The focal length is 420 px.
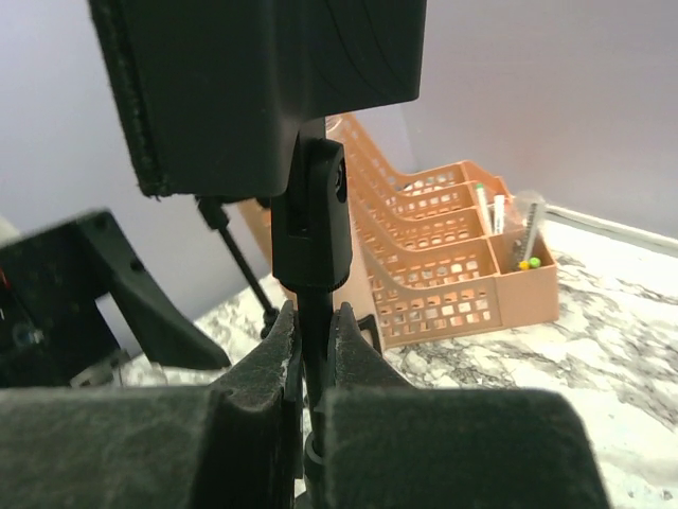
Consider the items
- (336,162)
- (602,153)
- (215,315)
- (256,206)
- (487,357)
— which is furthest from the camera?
(215,315)

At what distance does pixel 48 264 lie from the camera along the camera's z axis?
0.224 metres

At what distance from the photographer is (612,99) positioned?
0.526 m

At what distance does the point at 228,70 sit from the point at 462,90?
75.8cm

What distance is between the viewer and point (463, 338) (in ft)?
1.757

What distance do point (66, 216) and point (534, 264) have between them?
682 millimetres

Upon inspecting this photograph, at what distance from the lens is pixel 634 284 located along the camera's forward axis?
51.5 cm

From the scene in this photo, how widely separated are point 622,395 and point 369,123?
2.208 feet

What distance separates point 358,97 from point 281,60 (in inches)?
0.98

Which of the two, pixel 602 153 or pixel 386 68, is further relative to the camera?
pixel 602 153

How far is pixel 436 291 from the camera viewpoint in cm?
50.2

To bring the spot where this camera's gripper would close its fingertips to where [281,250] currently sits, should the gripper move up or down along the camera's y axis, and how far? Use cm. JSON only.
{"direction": "up", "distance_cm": 2.1}

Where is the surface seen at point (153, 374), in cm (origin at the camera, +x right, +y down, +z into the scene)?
(-31.5, 19.5, 68.7)

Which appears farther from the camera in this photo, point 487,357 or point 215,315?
point 215,315

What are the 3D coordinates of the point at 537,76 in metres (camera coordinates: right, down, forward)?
(0.283, -0.261, 0.596)

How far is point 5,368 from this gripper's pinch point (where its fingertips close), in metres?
0.176

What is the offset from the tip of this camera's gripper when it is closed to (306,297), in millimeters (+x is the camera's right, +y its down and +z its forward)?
(-4, -8, -34)

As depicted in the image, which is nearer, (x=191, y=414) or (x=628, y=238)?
(x=191, y=414)

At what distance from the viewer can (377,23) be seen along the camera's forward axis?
0.261 ft

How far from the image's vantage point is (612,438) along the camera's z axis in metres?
0.381

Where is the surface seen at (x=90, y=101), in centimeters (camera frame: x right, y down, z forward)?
(-37.9, -23.5, 61.8)

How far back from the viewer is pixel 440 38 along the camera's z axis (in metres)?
0.707

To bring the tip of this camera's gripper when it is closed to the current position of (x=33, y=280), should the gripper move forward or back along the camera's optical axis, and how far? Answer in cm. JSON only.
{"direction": "forward", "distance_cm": 6.8}

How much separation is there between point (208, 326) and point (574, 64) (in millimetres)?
696

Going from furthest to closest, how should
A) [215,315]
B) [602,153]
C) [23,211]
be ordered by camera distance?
1. [215,315]
2. [23,211]
3. [602,153]

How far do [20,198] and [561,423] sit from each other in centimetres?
77.1

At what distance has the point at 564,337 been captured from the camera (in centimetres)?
48.7
